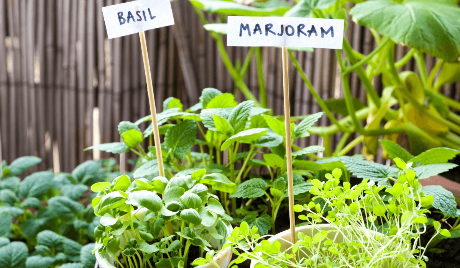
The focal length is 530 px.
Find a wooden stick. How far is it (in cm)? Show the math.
Pixel: (288, 146)
Endpoints: (283, 46), (293, 242)
Apparent size = sqrt((293 - 283)^2 + (242 - 46)^2) = 196 px
Real size ≈ 15.3 cm
Distance = focal length * real size / apparent size = 530 * 15.3 / 196 = 41.4 cm
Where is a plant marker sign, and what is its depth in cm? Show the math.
Pixel: (283, 40)
Endpoints: (283, 18), (294, 240)
Apparent size = sqrt((294 - 283)^2 + (240 - 18)^2) = 222 px
Real size ≈ 17.4 cm
Distance = focal length * real size / apparent size = 530 * 17.4 / 222 = 41.5 cm
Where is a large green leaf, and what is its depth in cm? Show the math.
Pixel: (181, 138)
Endpoints: (172, 154), (191, 120)
Apparent size = sqrt((191 - 172)^2 + (154 - 120)^2) = 39 px
Real size ≈ 3.7 cm
Distance = focal length * real size / apparent size = 530 * 3.7 / 39 = 50.3 cm
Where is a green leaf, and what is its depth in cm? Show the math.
Pixel: (369, 169)
Endpoints: (340, 160), (396, 175)
Apparent size = sqrt((396 - 340)^2 + (175 - 160)^2) = 58 px
Real size ≈ 4.9 cm
Distance = focal length * real size / apparent size = 530 * 4.9 / 58 = 44.8 cm
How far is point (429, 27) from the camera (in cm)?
52.1
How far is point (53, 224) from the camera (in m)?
0.610
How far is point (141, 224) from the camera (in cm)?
41.6
